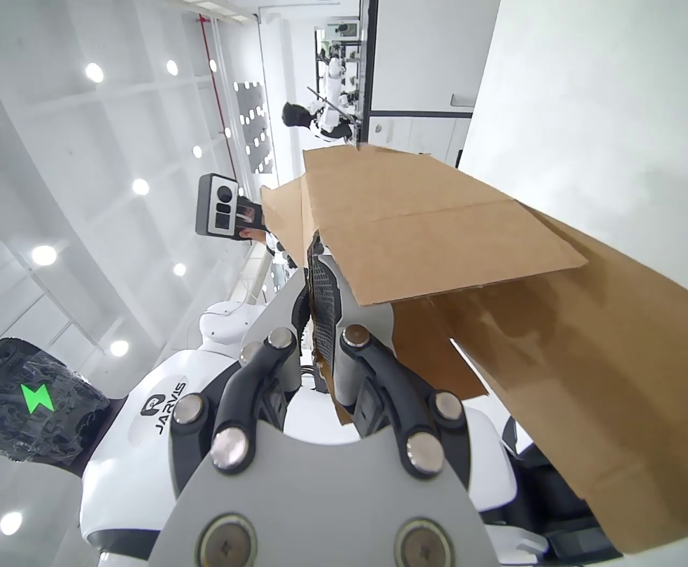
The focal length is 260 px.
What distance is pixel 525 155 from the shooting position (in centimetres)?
37.3

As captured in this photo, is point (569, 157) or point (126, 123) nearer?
point (569, 157)

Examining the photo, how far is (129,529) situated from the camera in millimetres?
273

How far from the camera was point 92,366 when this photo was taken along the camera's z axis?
10.307 ft

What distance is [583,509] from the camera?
52.6 cm

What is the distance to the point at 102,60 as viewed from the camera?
3070mm

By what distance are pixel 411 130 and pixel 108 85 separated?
458.0 centimetres

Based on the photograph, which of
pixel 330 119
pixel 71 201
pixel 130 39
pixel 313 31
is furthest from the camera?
pixel 313 31

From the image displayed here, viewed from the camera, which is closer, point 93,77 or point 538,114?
point 538,114

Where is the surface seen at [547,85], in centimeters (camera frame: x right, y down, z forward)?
(30.3, -26.7, 31.8)

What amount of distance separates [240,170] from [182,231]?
2458mm

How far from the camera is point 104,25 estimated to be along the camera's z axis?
295.6cm

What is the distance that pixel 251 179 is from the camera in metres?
6.634

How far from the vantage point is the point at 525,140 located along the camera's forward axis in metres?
0.371

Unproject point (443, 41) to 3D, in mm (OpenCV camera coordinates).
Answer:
(310, -640, 639)

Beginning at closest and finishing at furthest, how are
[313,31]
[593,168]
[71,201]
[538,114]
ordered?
[593,168], [538,114], [71,201], [313,31]

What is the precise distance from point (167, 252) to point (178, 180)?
1396 millimetres

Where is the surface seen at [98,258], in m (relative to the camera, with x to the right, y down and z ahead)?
(-2.995, -0.266, 3.268)

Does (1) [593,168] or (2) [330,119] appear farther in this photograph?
(2) [330,119]

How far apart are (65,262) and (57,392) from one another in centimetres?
357.4

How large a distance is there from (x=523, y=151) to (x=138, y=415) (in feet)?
2.241

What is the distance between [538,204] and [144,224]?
16.167 feet

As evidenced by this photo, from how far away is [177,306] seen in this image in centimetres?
473.9
